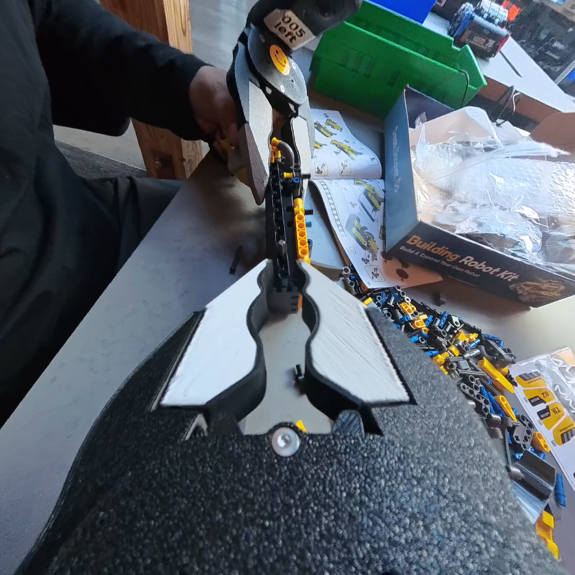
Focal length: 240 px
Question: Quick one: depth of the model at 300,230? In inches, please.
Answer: About 7.6 inches

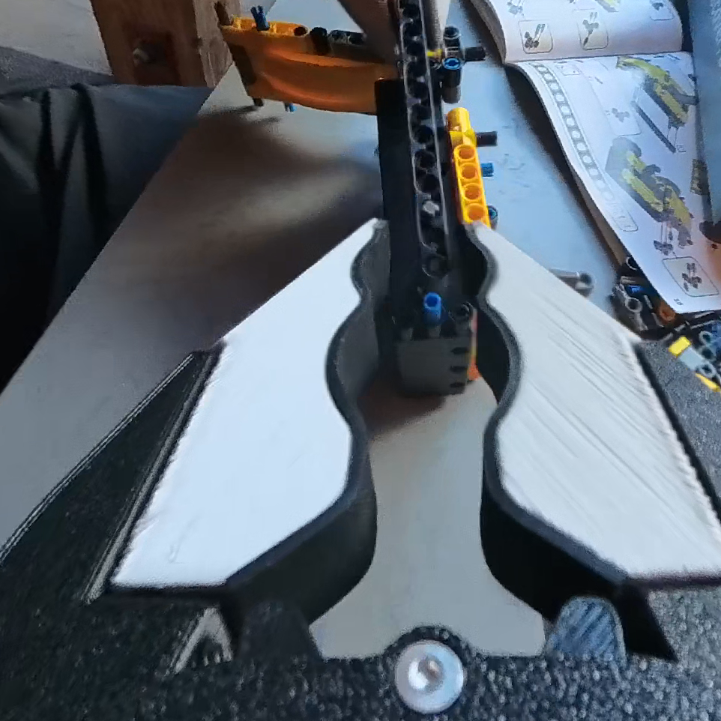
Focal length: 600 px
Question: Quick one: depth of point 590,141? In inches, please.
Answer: About 11.4 inches

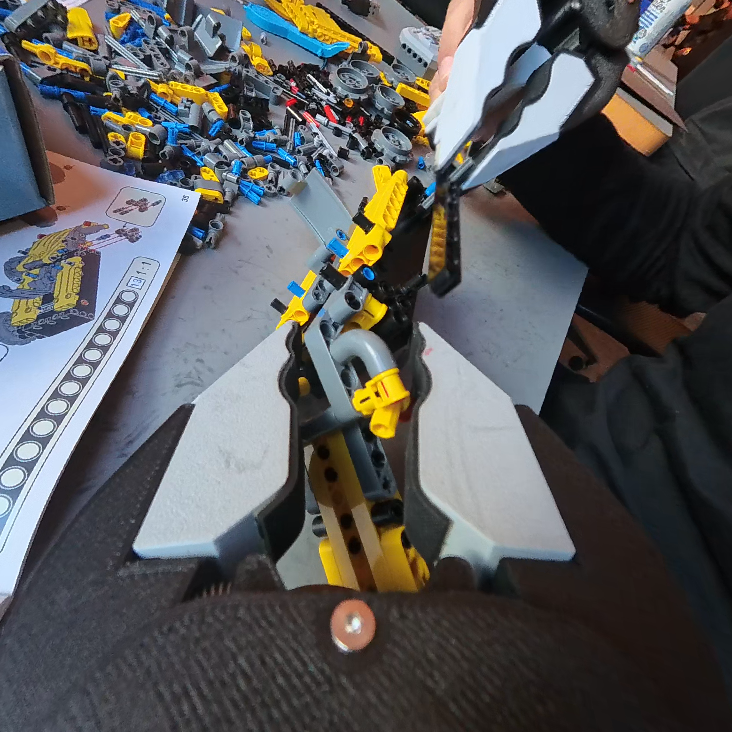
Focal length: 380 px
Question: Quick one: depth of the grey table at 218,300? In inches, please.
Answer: About 7.3 inches

